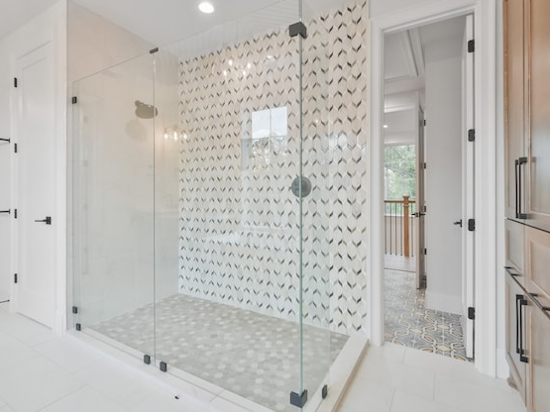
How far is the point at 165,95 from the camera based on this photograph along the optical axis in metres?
2.69

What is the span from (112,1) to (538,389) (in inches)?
144

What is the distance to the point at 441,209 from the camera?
2.99m

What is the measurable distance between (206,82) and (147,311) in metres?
2.20

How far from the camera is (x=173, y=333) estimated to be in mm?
2336

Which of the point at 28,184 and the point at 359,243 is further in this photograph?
the point at 28,184

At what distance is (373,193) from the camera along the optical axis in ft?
7.29

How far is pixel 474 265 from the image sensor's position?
1968 millimetres

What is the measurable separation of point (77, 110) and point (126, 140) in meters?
0.44

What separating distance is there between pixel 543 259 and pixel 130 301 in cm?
306

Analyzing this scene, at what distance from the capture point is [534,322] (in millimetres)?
1205

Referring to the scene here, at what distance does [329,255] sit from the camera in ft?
7.94

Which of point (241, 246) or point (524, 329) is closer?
point (524, 329)

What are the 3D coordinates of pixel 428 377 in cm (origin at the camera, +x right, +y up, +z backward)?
(96, -108, -185)

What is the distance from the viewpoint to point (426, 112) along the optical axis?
304 centimetres

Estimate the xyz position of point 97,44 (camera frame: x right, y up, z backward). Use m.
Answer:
(-1.62, 1.48, -2.66)

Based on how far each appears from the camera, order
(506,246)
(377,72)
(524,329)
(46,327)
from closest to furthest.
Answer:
(524,329) → (506,246) → (377,72) → (46,327)

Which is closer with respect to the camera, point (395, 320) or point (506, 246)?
point (506, 246)

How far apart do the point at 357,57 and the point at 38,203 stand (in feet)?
10.0

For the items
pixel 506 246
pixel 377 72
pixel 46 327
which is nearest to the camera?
pixel 506 246

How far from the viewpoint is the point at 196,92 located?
8.62ft

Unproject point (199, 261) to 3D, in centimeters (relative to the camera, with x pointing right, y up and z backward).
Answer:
(-70, -52, -271)

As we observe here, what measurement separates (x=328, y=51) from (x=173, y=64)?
1398 mm
